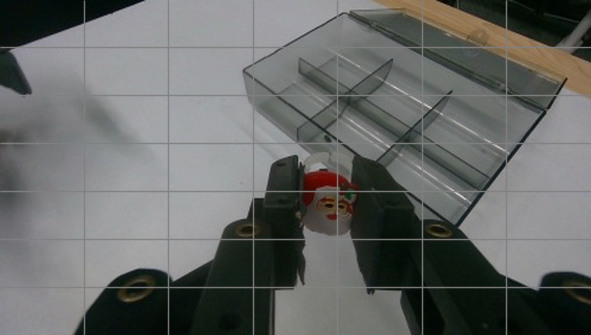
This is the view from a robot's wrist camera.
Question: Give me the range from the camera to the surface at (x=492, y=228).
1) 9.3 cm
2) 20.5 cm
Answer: 2

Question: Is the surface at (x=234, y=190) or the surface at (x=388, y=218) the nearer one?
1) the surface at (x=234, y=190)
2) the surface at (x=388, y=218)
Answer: 2

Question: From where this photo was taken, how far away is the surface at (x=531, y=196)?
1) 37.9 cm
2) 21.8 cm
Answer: 2

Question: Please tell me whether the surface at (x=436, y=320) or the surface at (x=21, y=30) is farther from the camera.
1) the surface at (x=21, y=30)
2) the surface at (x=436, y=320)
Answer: 1

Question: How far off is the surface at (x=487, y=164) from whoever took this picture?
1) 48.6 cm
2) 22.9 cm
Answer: 2

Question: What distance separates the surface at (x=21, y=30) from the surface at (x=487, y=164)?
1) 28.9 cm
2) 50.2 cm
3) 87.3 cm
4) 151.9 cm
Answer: 2

